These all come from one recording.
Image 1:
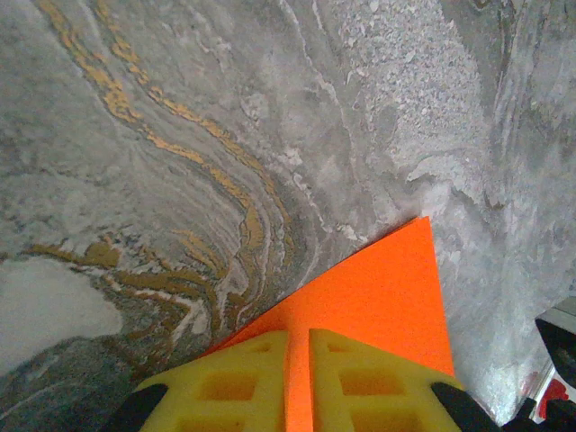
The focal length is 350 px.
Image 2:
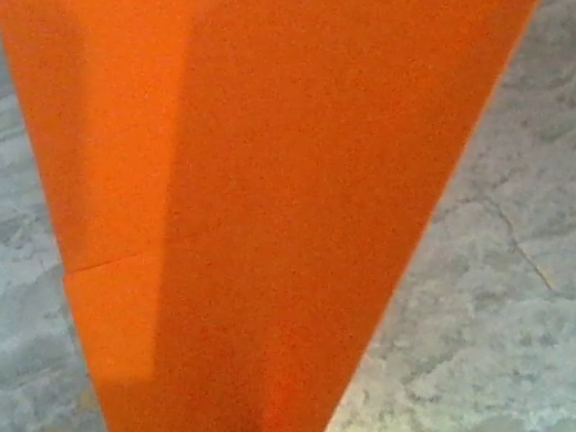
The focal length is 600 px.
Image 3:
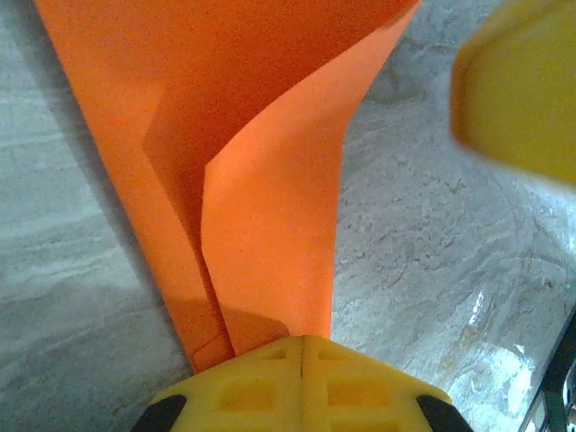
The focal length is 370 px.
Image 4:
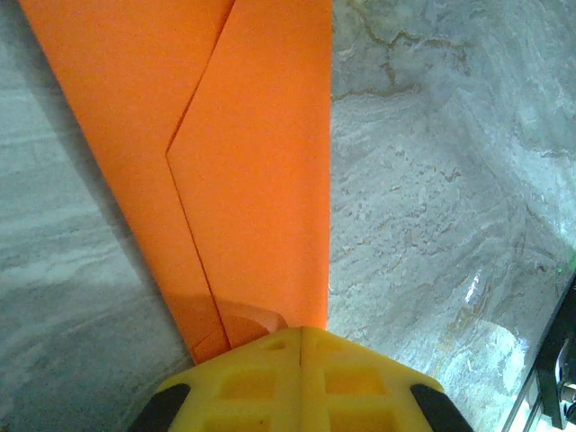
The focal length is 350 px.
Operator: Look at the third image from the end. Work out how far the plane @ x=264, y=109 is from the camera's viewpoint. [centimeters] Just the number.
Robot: 10.1
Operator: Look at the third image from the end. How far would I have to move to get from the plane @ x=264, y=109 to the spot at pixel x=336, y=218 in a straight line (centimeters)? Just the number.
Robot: 2.2
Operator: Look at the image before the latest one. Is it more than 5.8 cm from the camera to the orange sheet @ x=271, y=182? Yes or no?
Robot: yes
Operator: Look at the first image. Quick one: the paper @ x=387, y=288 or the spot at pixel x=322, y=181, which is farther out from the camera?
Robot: paper @ x=387, y=288
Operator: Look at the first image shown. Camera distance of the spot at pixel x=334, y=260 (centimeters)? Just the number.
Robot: 10.4
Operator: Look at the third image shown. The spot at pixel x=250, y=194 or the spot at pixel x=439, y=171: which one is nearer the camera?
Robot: spot at pixel x=250, y=194
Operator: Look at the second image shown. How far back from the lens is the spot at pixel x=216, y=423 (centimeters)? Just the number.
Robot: 9.5
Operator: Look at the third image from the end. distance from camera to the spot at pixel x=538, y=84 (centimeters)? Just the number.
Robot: 9.8
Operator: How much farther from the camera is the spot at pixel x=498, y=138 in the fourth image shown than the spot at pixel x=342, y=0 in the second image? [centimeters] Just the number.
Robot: 6.7
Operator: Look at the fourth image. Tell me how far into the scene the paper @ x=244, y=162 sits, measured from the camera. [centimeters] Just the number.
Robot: 7.8
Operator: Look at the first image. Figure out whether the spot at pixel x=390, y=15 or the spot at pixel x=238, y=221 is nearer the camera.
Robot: spot at pixel x=238, y=221
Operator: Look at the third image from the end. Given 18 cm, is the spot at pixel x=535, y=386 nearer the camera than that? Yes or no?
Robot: yes
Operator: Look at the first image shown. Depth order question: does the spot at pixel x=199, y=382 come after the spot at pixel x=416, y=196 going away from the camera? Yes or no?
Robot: no
